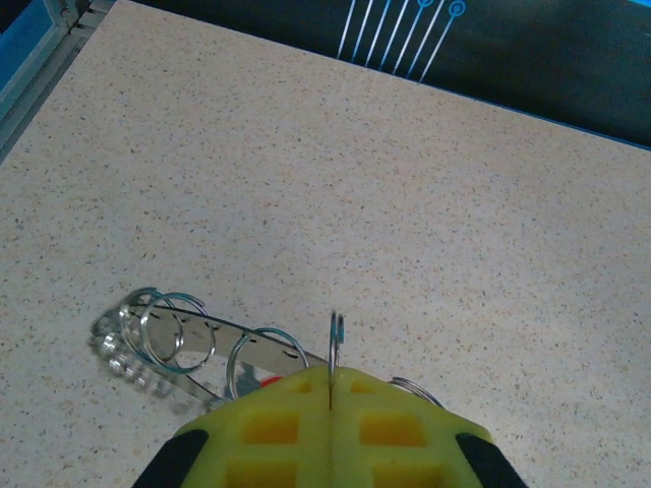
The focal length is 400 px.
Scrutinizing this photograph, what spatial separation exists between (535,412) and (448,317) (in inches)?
4.01

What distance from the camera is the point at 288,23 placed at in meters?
0.47

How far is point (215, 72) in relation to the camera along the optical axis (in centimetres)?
42.4

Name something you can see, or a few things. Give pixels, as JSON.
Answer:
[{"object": "keyring", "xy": [335, 337]}]

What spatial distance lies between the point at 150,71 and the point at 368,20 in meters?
0.25

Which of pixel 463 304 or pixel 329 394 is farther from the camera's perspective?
pixel 463 304

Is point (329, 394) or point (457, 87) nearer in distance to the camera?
point (329, 394)

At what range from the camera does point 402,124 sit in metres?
0.45

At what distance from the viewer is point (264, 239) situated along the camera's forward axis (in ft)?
1.13

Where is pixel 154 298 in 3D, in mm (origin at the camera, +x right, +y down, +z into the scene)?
(-129, 42, 298)

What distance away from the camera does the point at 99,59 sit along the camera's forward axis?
1.308ft

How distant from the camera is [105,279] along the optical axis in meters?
0.30

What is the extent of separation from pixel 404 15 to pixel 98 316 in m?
0.43

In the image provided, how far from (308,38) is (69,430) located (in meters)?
0.46

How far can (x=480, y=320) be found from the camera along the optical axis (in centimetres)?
35.2

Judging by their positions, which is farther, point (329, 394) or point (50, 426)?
point (50, 426)

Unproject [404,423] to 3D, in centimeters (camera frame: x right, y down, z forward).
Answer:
(1.4, 3.2, 7.0)

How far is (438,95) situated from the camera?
0.49 m
